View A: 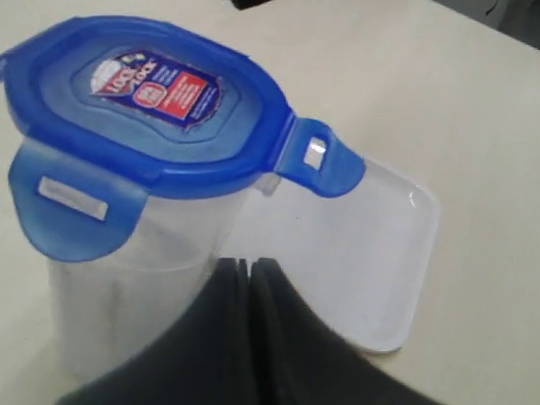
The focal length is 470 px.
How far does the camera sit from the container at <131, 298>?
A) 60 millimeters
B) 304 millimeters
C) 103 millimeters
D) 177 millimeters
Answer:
D
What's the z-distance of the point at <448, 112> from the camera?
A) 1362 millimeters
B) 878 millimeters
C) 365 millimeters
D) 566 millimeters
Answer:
D
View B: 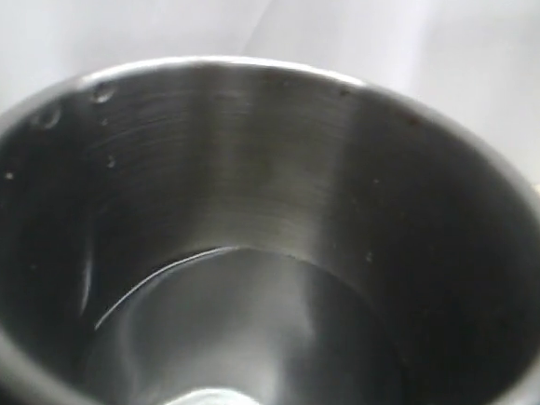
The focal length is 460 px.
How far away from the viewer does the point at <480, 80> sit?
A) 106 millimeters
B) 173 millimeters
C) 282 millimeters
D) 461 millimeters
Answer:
C
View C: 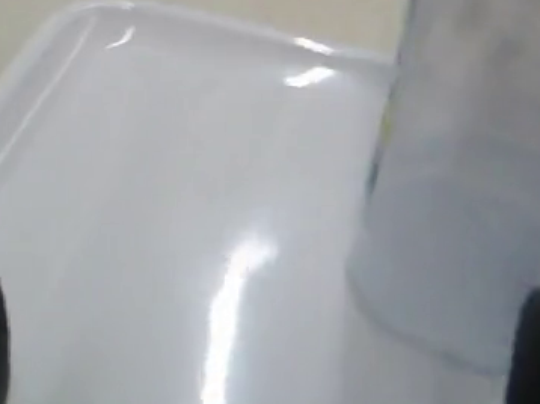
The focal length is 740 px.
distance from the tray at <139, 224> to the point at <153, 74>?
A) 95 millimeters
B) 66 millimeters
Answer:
B
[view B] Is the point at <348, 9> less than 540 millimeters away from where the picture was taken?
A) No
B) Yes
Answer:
B
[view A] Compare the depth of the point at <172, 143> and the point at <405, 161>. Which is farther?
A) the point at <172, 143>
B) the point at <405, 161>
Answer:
B
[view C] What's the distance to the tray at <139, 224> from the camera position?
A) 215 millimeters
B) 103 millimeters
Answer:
A
